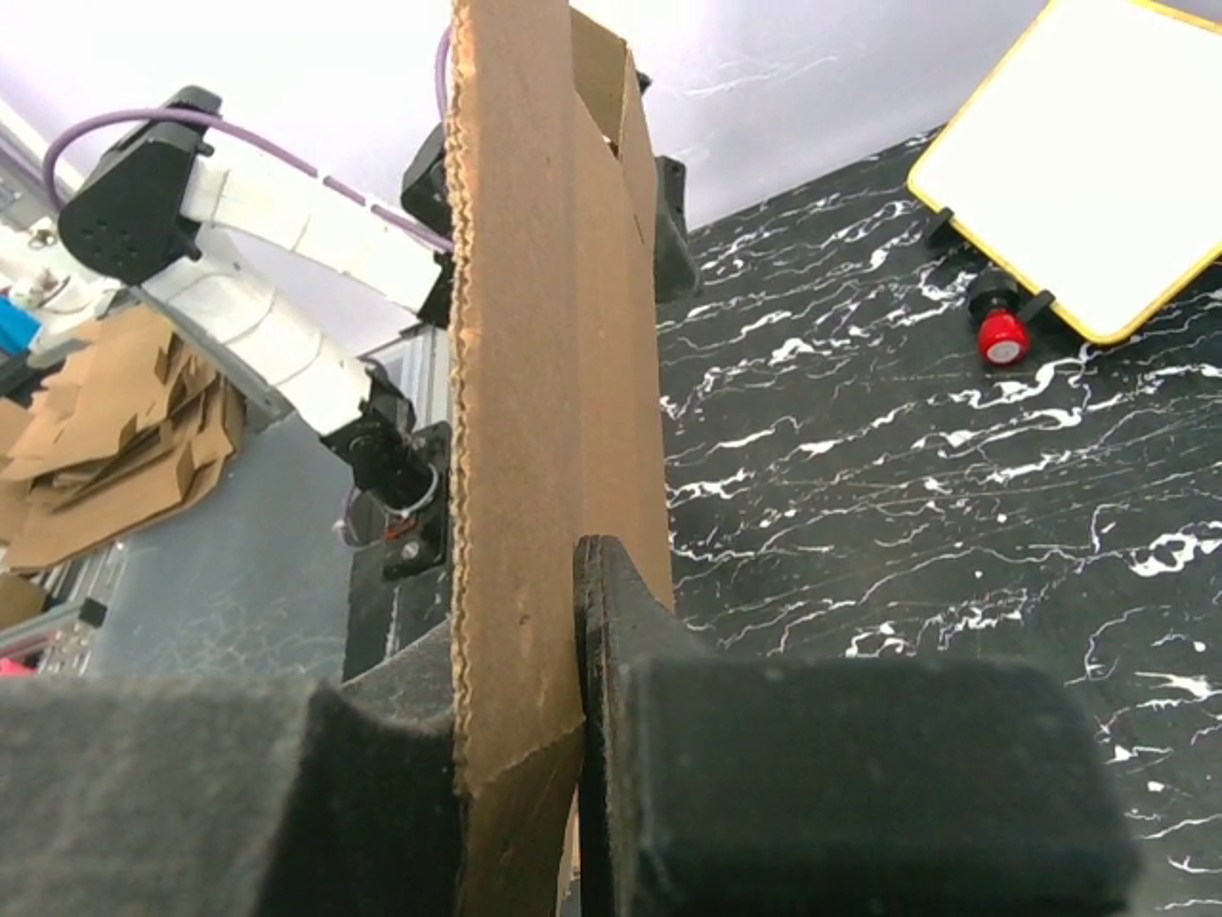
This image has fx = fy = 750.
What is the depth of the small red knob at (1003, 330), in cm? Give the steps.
Real span ≈ 4.3 cm
Edges: (1003, 310), (1003, 363)
Span in pixels = 363 - 310 = 53 px
Depth = focal length · real span / span in pixels = 750 · 4.3 / 53 = 60.8 cm
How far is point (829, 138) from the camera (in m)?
0.872
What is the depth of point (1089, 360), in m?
0.586
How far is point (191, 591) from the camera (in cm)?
86.6
